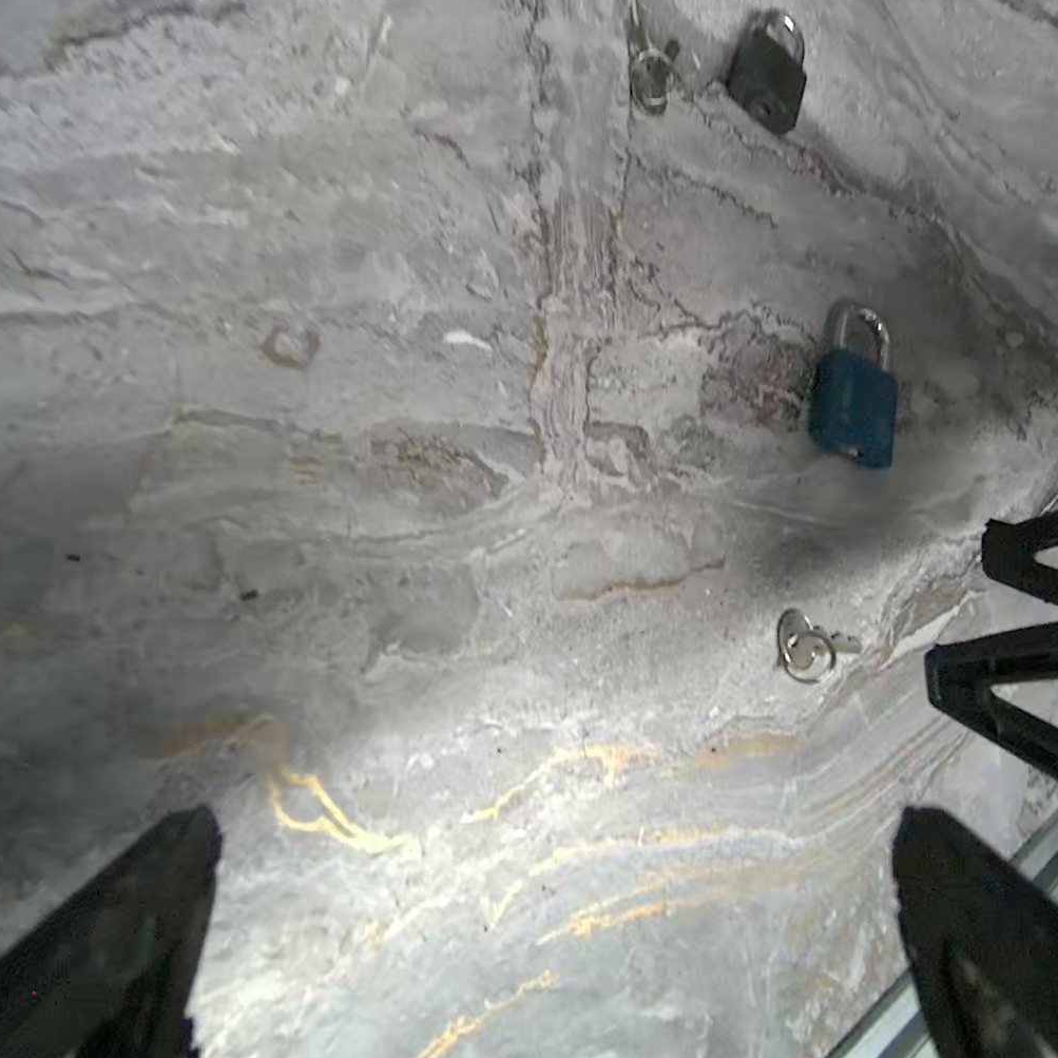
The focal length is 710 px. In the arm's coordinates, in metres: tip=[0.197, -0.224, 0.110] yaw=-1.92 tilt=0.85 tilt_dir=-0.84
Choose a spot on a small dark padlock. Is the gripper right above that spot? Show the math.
Small dark padlock: at (763, 79)
Spot straight below the gripper: (364, 767)
Error right in the image ≈ 0.141 m
Error up in the image ≈ 0.236 m
Image right, in the arm's axes = (cos(yaw), sin(yaw)) = (cos(-1.92), sin(-1.92)) = (-0.342, -0.940)
Image up, in the arm's axes = (-sin(yaw), cos(yaw)) = (0.940, -0.342)
Move = error right * image right + error up * image up = 0.141 * (-0.342, -0.940) + 0.236 * (0.940, -0.342) = (0.174, -0.213) m
New position = tip + move = (0.197, -0.224) + (0.174, -0.213) = (0.371, -0.437) m
Distance to move = sqrt(0.174^2 + (-0.213)^2) = 0.275 m
Lined up (within 0.02 m)? 0.275 >= 0.02, so no
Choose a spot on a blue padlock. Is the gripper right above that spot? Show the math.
Blue padlock: at (854, 400)
Spot straight below the gripper: (364, 767)
Error right in the image ≈ 0.177 m
Error up in the image ≈ 0.115 m
Image right, in the arm's axes = (cos(yaw), sin(yaw)) = (cos(-1.92), sin(-1.92)) = (-0.342, -0.940)
Image up, in the arm's axes = (-sin(yaw), cos(yaw)) = (0.940, -0.342)
Move = error right * image right + error up * image up = 0.177 * (-0.342, -0.940) + 0.115 * (0.940, -0.342) = (0.048, -0.206) m
New position = tip + move = (0.197, -0.224) + (0.048, -0.206) = (0.245, -0.430) m
Distance to move = sqrt(0.048^2 + (-0.206)^2) = 0.212 m
Lined up (within 0.02 m)? 0.212 >= 0.02, so no
